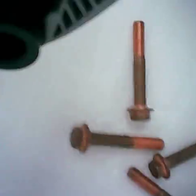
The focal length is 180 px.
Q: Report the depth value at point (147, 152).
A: about 27.7 cm
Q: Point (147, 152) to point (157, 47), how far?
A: about 16.1 cm
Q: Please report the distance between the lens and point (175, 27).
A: about 28.4 cm
